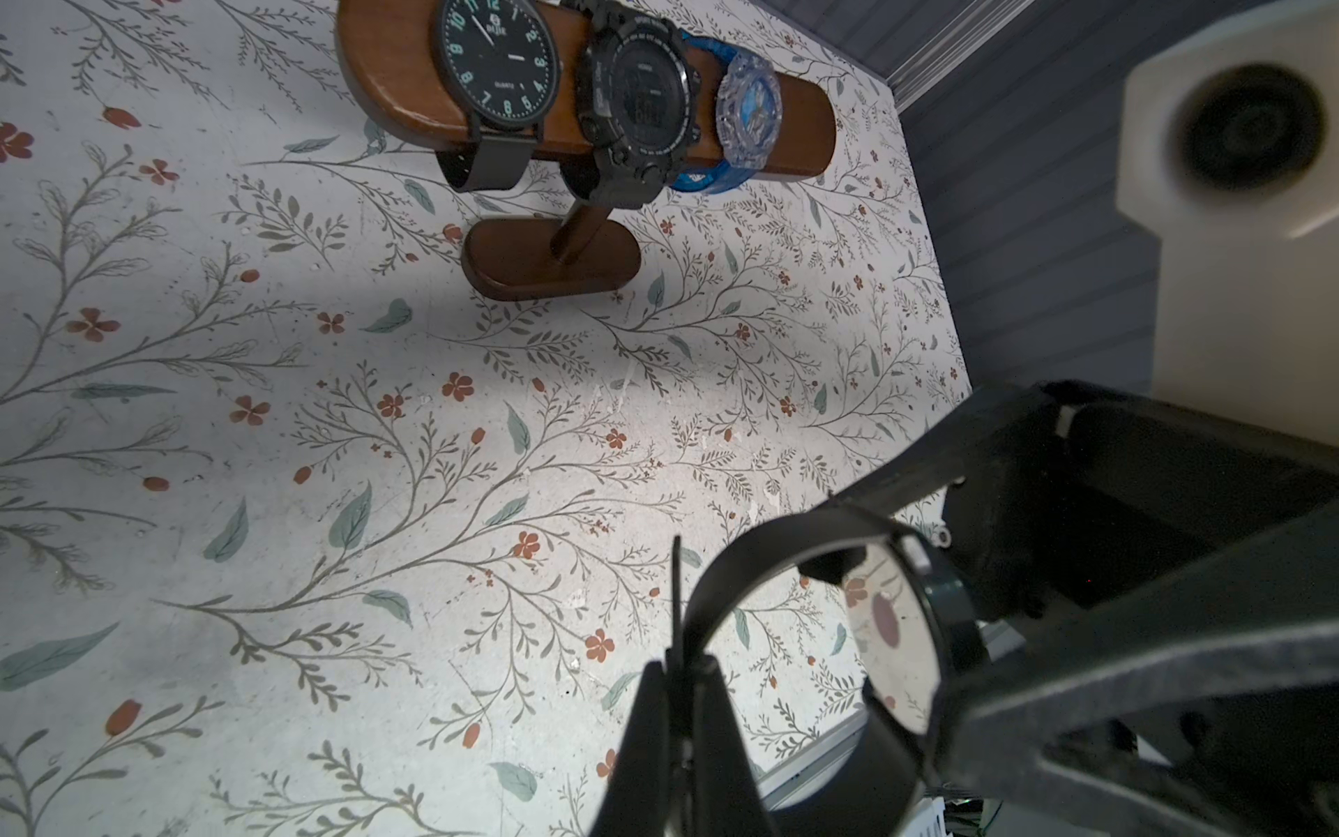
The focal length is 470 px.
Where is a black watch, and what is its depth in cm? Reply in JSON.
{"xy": [495, 54], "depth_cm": 15.0}
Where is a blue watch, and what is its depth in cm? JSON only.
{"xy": [750, 88], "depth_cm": 20.5}
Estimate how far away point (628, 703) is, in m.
0.287
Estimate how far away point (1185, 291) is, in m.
0.092
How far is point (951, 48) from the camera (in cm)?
68.4
